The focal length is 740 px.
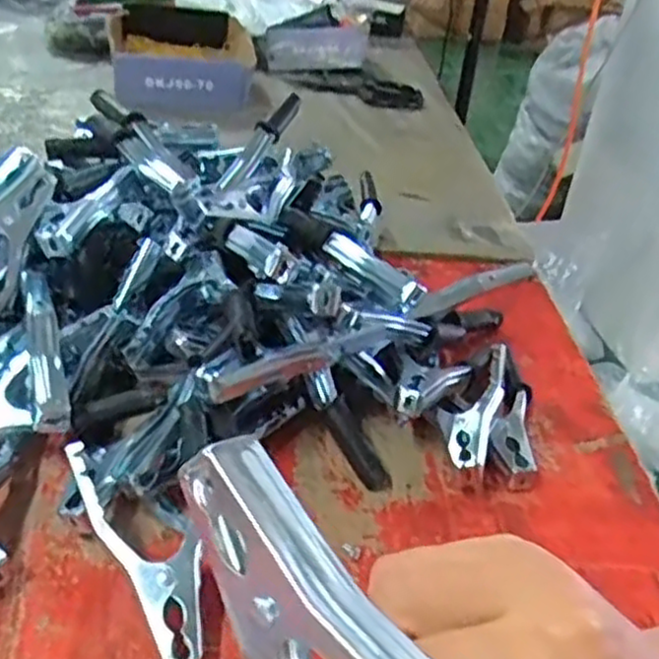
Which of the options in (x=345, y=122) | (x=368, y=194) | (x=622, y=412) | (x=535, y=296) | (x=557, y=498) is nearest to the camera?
(x=557, y=498)

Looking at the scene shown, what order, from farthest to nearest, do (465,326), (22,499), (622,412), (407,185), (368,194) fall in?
1. (622,412)
2. (407,185)
3. (368,194)
4. (465,326)
5. (22,499)

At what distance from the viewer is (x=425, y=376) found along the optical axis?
0.524 m

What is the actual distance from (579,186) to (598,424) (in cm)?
187.8

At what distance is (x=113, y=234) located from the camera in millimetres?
573

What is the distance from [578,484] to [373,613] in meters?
0.370

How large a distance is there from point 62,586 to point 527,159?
265.3 centimetres

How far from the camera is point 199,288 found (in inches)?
20.69

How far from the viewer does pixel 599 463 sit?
1.747 ft

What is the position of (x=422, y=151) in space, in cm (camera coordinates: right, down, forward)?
(12.5, -24.1, 99.9)

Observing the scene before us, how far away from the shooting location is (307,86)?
3.994 ft

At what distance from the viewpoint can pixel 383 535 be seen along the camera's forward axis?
0.457 meters

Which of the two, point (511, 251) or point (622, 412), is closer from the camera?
point (511, 251)

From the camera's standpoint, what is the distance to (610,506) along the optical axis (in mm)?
500

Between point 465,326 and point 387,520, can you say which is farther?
point 465,326

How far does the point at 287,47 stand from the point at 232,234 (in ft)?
2.956

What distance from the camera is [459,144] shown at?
41.60 inches

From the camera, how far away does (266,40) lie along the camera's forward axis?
1310mm

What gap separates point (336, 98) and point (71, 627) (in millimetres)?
997

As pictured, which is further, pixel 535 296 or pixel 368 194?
pixel 368 194

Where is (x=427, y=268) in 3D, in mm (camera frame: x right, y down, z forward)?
(102, -64, 770)

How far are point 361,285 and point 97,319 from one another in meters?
0.213

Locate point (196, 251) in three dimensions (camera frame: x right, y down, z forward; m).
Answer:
(-0.101, -0.059, 0.562)
